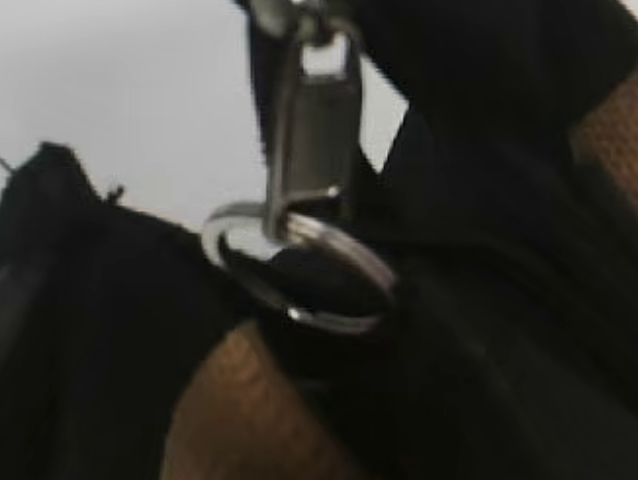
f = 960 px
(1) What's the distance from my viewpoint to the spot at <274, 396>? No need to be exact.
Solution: approx. 11 centimeters
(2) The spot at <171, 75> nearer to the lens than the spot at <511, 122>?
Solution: no
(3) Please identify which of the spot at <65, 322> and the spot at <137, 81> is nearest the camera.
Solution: the spot at <65, 322>
